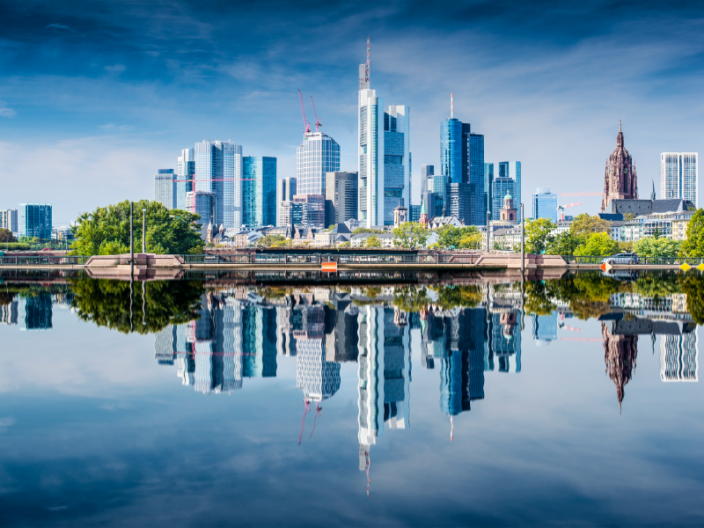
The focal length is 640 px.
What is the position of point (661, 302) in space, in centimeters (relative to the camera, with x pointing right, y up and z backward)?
(1352, -168, -2812)

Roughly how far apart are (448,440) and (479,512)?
2.12m

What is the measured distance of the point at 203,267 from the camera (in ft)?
235

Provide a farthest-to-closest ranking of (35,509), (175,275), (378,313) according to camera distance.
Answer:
1. (175,275)
2. (378,313)
3. (35,509)

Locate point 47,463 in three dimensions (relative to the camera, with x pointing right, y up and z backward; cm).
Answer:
(-383, -251, -794)

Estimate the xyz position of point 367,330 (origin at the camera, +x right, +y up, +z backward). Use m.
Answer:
(0.45, -1.96, -18.73)

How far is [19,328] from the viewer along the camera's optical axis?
64.4 feet

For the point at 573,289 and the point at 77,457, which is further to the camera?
the point at 573,289

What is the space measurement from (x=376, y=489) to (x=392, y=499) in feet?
0.95

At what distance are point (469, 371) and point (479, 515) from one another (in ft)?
20.6

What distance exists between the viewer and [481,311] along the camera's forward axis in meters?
23.8

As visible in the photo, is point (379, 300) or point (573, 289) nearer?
point (379, 300)

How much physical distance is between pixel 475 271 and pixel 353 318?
45.2 meters

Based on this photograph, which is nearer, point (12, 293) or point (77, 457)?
point (77, 457)

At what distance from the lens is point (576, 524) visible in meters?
6.57

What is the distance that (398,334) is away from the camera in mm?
17780

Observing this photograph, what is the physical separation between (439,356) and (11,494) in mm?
9366

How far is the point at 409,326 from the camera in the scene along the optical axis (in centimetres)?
1962

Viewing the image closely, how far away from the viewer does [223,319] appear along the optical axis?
2126cm

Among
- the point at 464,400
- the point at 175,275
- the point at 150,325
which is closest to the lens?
the point at 464,400

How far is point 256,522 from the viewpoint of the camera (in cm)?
655

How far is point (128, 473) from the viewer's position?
7617 millimetres

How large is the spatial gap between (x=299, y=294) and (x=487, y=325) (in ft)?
47.9
